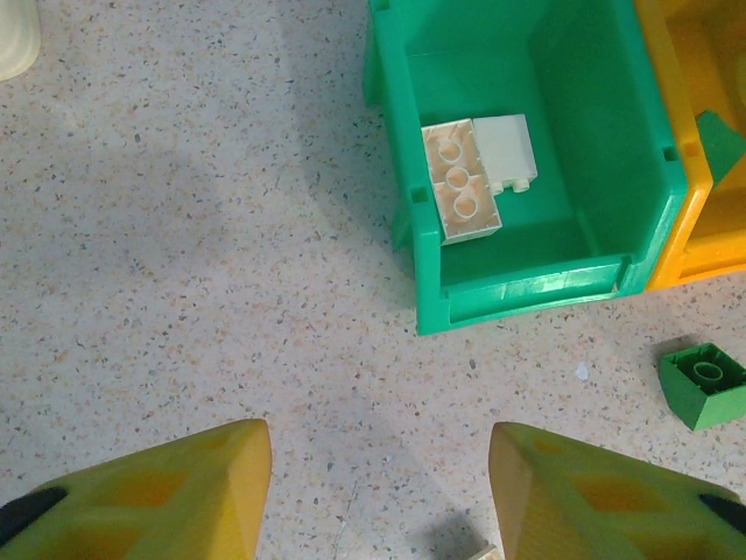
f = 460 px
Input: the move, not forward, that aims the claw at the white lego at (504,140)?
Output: About 6.9 cm to the right and 2.6 cm up.
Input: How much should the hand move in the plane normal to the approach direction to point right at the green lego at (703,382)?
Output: To line the gripper up with the green lego at (703,382) in its own frame, it should move 17.1 cm to the right and 8.3 cm down.
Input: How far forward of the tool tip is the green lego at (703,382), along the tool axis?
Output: I'd say 12.3 cm.
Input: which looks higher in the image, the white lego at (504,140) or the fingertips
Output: In the image, the white lego at (504,140) appears higher than the fingertips.
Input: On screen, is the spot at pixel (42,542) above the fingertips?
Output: No.
